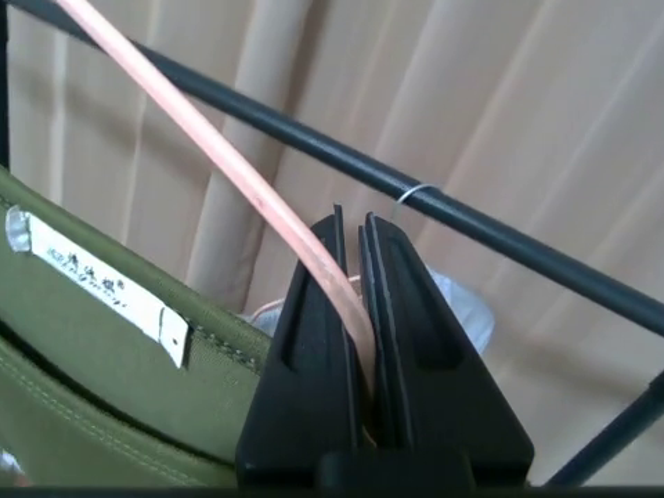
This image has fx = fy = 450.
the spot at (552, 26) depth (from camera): 40.0 cm.
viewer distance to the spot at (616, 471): 62.3 cm.
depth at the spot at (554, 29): 40.1 cm.
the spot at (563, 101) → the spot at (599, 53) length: 4.7 cm.
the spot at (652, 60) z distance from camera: 39.2 cm.
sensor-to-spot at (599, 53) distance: 40.0 cm.
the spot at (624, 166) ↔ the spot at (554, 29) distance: 14.9 cm.
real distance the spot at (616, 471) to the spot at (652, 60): 53.9 cm.
